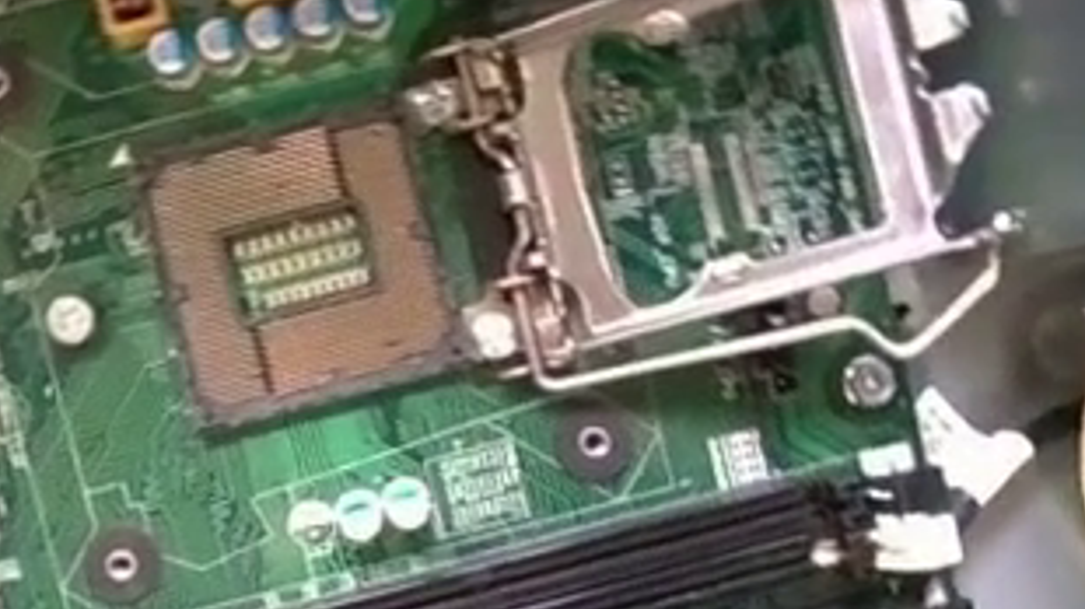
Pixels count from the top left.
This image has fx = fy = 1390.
- the open CPU socket width across (inches): 1.6
- the green motherboard distance from lens (inches): 8.3
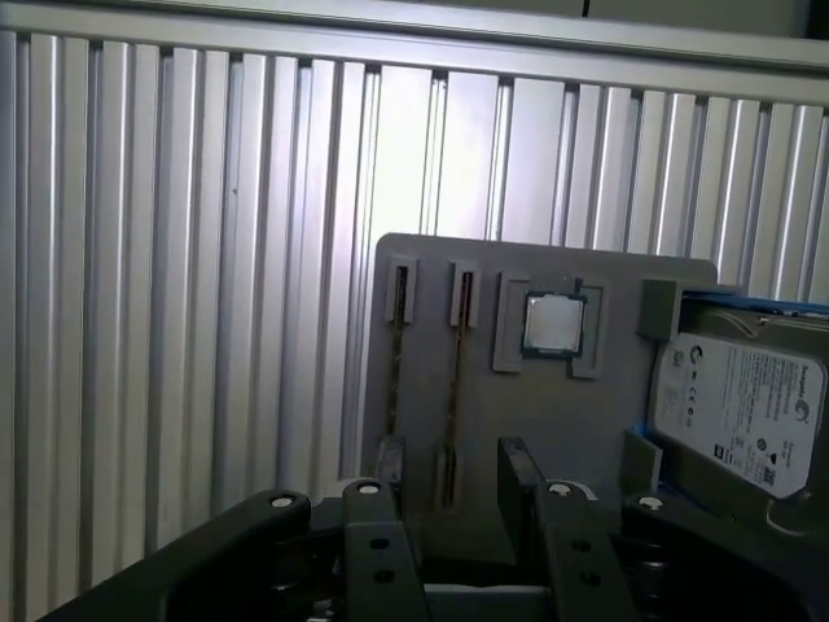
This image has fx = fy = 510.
- the square CPU chip width across (inches): 1.3
- the grey holder distance from lens (inches): 12.1
